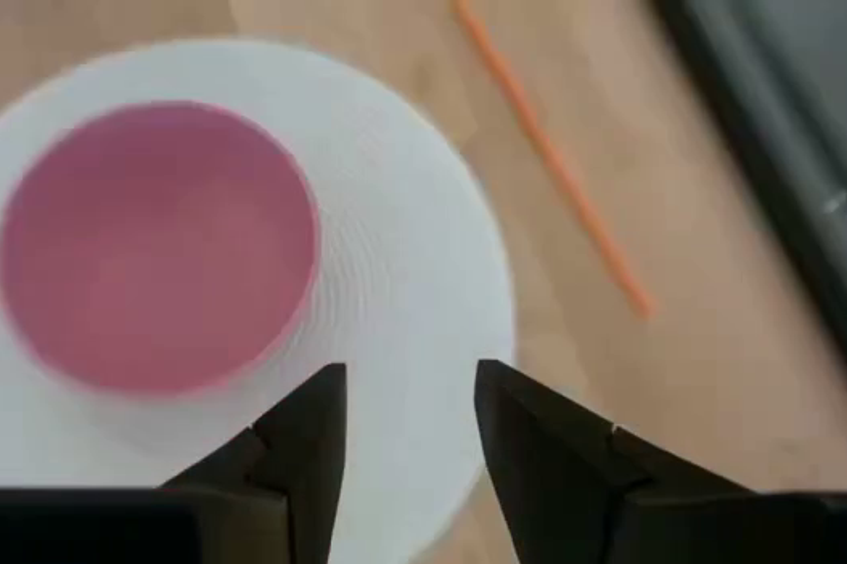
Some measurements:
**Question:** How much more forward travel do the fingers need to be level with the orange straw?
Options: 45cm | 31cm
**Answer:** 31cm

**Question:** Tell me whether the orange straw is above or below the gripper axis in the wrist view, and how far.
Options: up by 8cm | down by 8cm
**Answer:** up by 8cm

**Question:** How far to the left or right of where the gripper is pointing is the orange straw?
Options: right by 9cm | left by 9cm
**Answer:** right by 9cm

